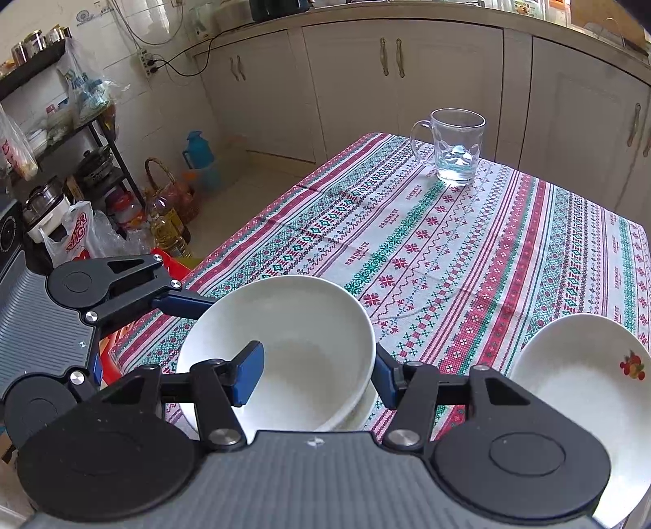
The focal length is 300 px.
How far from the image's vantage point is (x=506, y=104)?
65.3cm

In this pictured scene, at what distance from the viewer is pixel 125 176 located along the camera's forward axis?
1.119m

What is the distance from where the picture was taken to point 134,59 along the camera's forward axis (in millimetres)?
1049

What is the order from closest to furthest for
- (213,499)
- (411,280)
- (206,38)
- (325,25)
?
(213,499) < (411,280) < (325,25) < (206,38)

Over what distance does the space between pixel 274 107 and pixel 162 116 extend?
0.657 meters

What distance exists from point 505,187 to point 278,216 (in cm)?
33.8

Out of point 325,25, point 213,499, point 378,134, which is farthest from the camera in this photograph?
point 325,25

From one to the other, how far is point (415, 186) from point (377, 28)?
75.3 centimetres

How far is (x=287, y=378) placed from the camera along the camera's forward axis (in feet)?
0.549

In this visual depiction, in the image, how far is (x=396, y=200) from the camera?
39.1cm

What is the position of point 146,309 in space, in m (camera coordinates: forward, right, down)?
(0.162, -0.101, 0.018)

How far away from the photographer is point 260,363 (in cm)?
13.0

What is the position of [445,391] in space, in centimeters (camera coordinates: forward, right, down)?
(8.4, 4.1, 3.5)

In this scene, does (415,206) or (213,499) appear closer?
(213,499)

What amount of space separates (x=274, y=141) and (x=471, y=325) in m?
1.481

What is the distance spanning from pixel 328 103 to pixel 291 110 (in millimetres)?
228

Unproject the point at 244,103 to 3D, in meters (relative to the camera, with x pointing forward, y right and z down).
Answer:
(1.384, -0.372, -0.930)

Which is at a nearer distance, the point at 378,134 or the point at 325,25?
the point at 378,134

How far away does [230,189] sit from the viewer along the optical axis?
1.586m

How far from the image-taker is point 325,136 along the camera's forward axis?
123.7cm

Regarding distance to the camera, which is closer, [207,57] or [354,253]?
[354,253]

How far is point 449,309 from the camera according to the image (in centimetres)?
26.7

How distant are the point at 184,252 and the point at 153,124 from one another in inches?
32.14
